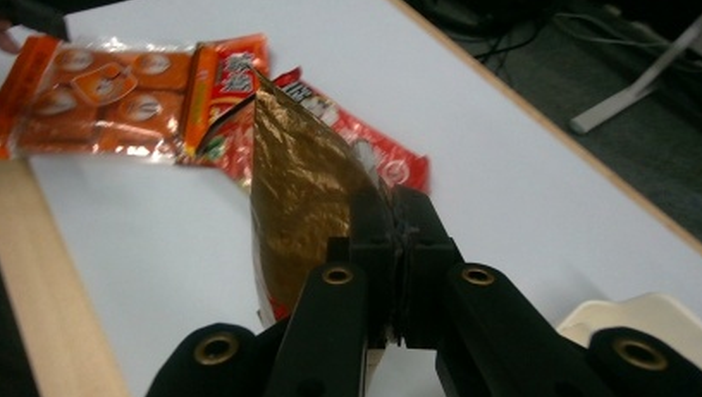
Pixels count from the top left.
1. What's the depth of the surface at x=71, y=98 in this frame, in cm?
It's roughly 37.5 cm from the lens.
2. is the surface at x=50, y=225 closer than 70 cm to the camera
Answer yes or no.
Yes.
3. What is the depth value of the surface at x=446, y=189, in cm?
Its depth is about 39.3 cm.
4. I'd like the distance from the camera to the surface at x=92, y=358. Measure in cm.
Depth: 28.0 cm.
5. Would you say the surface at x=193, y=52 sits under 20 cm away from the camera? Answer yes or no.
No.
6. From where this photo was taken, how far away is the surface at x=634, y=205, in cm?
The camera is 41.1 cm from the surface at x=634, y=205.
